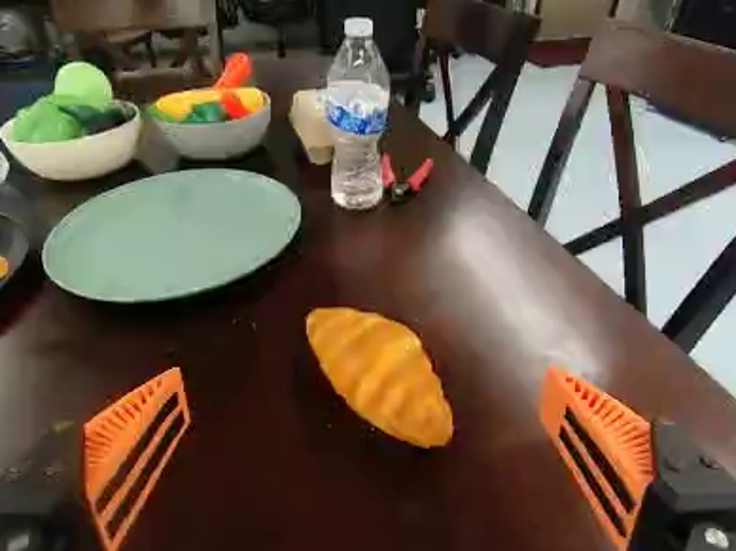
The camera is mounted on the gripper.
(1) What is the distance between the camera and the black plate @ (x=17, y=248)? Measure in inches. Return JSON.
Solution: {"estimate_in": 18.0}
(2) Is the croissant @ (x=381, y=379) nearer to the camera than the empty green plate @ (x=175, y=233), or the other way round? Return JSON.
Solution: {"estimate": "croissant"}
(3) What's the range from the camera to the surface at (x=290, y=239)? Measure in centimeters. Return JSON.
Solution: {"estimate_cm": 45.1}
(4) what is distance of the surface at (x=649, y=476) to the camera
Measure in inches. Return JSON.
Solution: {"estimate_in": 4.6}
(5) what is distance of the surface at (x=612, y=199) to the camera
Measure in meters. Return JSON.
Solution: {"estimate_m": 2.056}
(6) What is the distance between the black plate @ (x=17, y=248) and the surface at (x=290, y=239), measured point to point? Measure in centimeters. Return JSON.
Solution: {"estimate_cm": 28.2}
